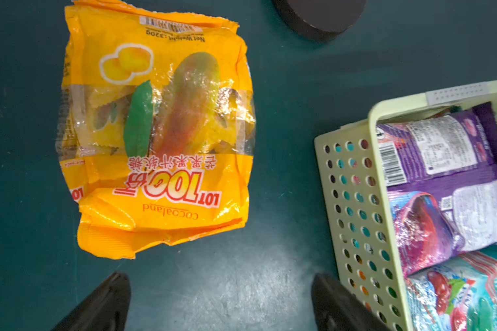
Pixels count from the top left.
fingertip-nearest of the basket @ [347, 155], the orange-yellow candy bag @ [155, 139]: orange-yellow candy bag
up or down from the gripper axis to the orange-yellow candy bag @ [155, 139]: up
